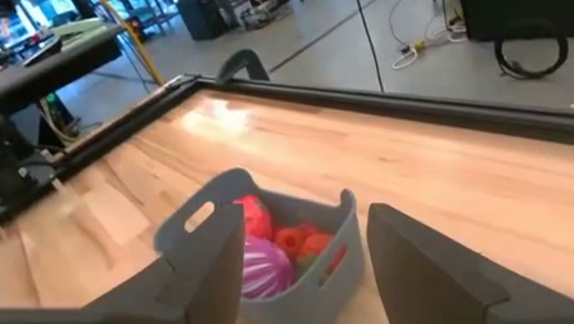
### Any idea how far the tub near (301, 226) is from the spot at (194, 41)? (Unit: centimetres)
491.2 centimetres

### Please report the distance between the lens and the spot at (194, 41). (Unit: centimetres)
487.7 centimetres

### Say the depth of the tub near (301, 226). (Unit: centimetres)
32.9 centimetres

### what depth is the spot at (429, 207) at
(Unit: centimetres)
33.5 centimetres

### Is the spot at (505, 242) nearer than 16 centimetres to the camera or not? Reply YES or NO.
NO

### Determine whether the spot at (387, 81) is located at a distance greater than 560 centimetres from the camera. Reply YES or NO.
NO

